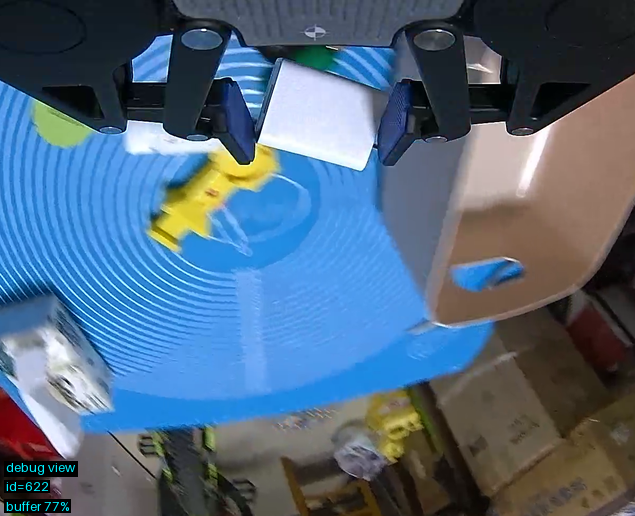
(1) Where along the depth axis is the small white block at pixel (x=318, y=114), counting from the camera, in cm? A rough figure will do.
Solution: 12
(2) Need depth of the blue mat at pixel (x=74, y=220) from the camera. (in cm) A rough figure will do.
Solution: 26
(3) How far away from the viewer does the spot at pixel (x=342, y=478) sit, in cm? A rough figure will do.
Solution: 222
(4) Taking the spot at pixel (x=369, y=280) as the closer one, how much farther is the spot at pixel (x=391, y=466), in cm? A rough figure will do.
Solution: 125
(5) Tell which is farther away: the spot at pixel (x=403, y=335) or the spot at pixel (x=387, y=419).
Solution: spot at pixel (x=387, y=419)
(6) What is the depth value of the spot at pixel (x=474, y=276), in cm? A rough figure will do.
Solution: 45
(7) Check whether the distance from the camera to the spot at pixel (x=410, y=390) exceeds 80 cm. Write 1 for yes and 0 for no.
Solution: 1
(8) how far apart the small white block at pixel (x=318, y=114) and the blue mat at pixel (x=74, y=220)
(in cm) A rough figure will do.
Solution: 24
